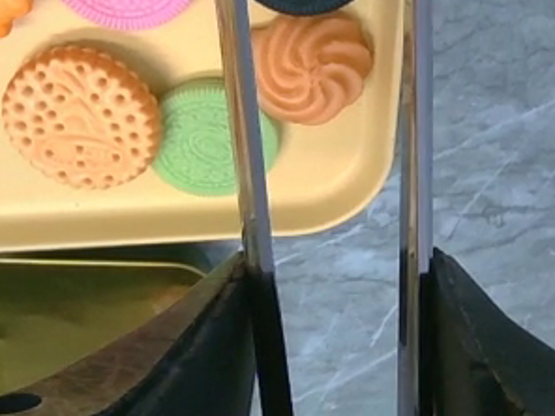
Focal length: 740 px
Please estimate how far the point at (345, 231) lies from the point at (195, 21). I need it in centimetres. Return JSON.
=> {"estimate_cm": 10.6}
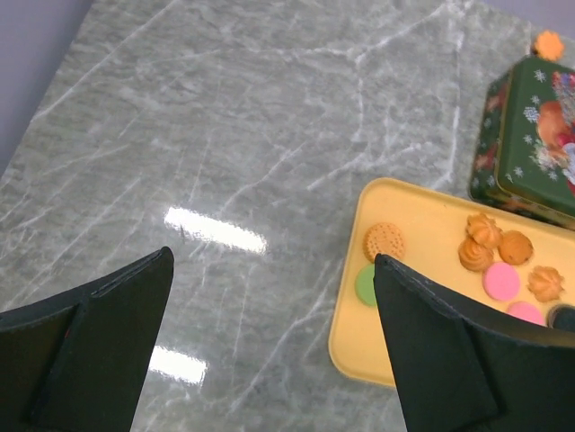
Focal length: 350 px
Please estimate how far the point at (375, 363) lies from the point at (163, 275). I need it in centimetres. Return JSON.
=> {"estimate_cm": 30.7}
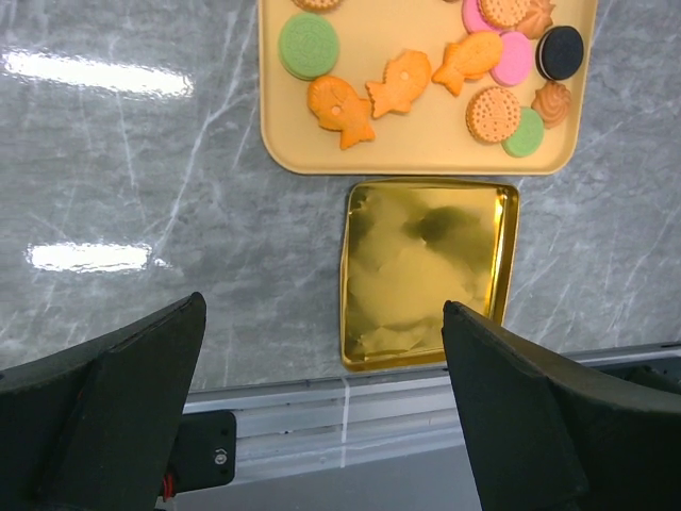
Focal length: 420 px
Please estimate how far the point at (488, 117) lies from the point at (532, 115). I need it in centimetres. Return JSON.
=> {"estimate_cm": 5.3}
